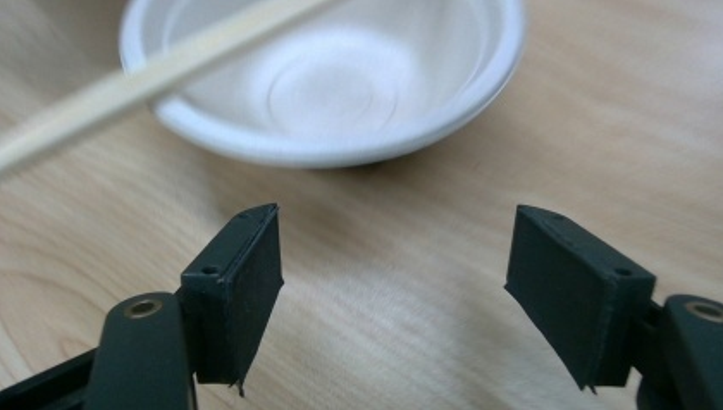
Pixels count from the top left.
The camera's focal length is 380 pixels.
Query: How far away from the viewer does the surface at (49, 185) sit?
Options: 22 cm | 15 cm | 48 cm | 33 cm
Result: 15 cm
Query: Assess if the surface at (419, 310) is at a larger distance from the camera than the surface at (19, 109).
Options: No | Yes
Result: No
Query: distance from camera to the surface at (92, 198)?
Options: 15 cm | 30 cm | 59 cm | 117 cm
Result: 15 cm
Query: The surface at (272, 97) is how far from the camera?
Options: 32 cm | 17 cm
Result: 17 cm
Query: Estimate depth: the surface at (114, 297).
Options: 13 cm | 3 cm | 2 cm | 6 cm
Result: 13 cm
